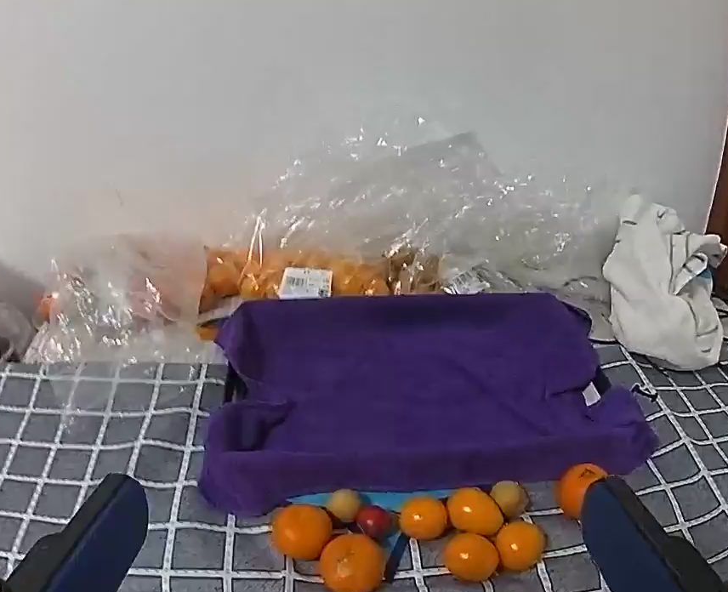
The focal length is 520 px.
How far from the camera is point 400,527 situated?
1.107 feet

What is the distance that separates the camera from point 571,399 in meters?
0.44

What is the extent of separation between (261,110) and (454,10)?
0.843ft

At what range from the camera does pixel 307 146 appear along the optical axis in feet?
2.00

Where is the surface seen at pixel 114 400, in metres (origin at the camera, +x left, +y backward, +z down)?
(0.228, -0.432, 0.092)

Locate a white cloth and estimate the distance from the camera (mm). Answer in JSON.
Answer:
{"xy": [663, 284], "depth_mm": 485}

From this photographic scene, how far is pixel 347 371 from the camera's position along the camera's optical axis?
0.48 m

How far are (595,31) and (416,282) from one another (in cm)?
40.7

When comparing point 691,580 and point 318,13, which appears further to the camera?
point 318,13

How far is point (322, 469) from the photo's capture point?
1.152 feet

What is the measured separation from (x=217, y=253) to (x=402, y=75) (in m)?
0.31

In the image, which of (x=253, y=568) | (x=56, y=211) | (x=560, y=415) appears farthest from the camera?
(x=56, y=211)

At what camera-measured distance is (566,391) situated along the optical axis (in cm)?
44.6

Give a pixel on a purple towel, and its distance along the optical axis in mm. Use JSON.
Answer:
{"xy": [417, 395], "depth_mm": 450}

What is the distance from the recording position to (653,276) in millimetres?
496

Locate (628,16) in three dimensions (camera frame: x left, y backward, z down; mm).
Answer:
(-345, -552, -374)

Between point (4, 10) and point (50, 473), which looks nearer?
point (50, 473)

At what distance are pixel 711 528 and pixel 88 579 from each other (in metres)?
0.42

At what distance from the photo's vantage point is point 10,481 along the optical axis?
1.124 feet

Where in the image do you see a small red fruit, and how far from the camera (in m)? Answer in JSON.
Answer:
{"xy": [373, 519], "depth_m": 0.327}
